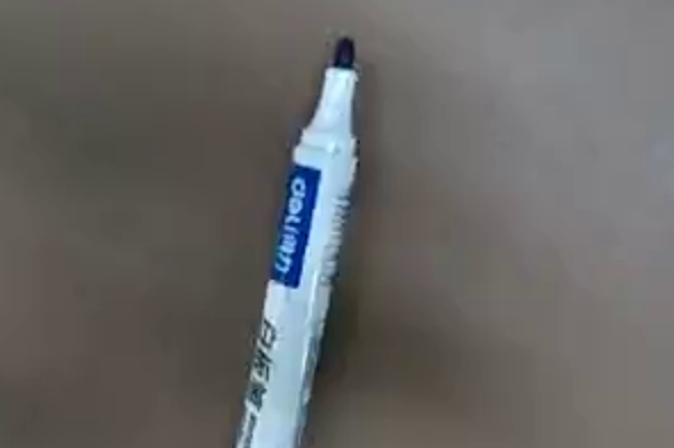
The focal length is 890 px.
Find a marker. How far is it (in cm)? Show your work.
Position in the image: (322, 173)
Edge pixels: (262, 313), (322, 325)
Apparent size = √((322 − 262)² + (325 − 313)²) = 61 px
Physical size ≈ 1.4 cm
Distance from the camera = focal length × physical size / apparent size = 890 × 1.4 / 61 = 20.4 cm
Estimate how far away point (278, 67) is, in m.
0.210
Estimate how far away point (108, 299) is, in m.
0.219
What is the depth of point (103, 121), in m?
0.214
